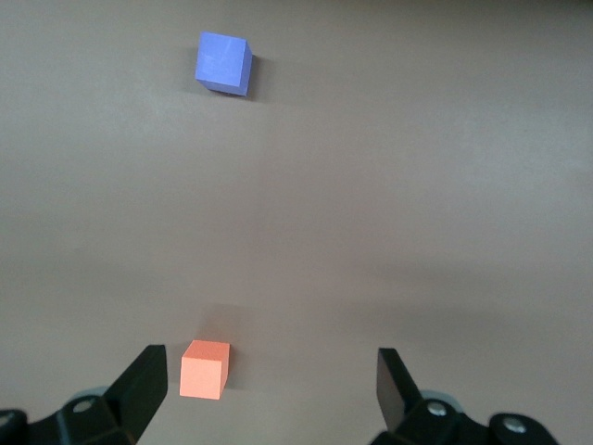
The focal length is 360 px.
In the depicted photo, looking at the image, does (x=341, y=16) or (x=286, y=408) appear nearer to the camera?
(x=341, y=16)

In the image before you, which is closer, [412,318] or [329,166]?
[329,166]

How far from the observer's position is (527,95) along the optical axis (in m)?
0.525

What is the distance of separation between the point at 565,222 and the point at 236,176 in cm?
51.5

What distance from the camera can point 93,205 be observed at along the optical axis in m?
0.550

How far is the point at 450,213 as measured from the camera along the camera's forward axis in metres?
0.552

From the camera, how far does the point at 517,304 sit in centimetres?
57.3

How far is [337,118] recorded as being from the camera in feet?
1.741

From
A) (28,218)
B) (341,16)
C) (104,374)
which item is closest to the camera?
(341,16)

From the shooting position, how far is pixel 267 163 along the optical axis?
54.1 centimetres

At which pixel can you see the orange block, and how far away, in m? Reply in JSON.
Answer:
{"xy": [205, 370], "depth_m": 0.530}

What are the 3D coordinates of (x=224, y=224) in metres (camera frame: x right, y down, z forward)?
(-0.114, 0.001, 0.555)

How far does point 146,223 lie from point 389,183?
1.242ft

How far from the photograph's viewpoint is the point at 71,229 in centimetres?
55.6

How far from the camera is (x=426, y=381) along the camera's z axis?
1.945 ft

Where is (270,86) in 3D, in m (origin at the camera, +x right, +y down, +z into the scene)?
(-0.042, -0.201, 0.524)

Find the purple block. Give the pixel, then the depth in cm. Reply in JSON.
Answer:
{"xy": [222, 62], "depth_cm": 46.1}

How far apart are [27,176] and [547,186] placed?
797 mm

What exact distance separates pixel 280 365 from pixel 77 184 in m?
0.428
